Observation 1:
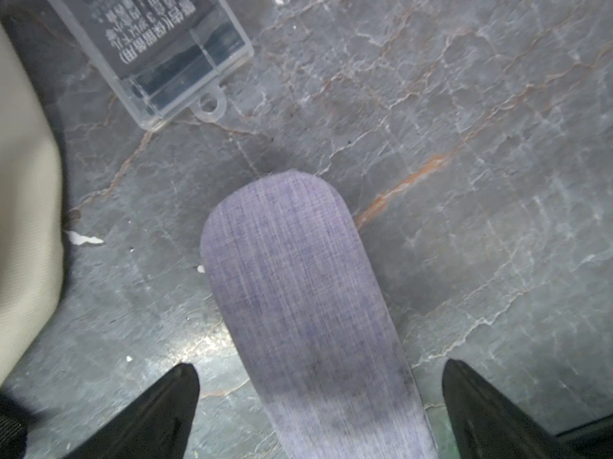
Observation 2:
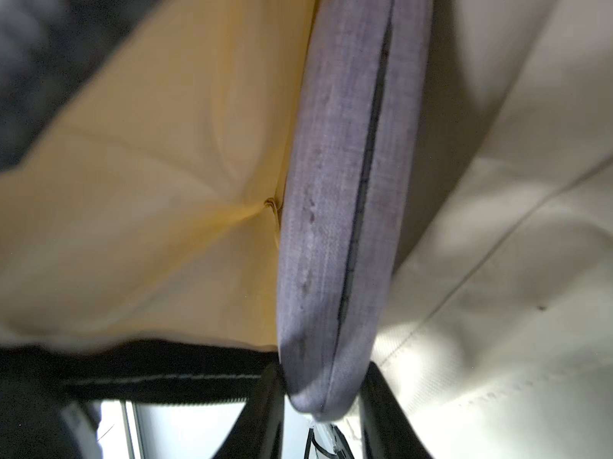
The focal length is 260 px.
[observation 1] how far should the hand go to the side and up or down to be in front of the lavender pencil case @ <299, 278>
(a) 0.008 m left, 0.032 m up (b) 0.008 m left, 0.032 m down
(a) 0.008 m left, 0.032 m up
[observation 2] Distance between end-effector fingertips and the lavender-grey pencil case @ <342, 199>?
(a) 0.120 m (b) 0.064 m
(b) 0.064 m
